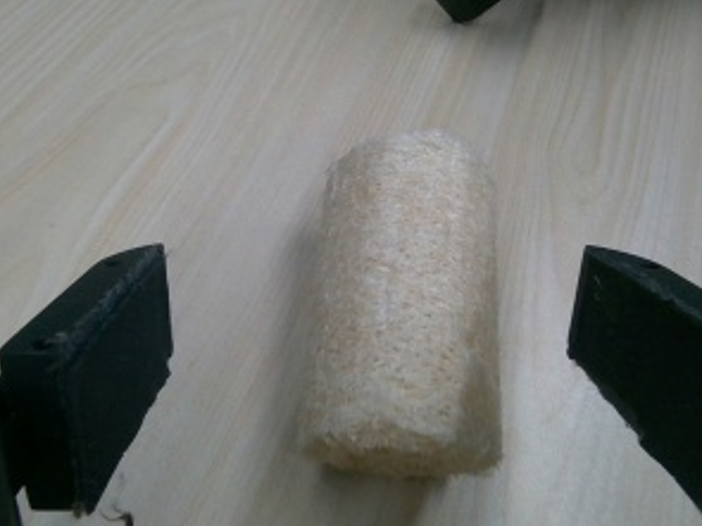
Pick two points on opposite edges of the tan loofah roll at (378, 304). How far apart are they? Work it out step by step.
Physical size ~ 4.4 cm
Opposite edges: (315, 304), (496, 304)
Apparent size = 496 - 315 = 181 px
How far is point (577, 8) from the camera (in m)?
0.246
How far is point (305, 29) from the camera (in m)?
0.235
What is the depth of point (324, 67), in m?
0.222
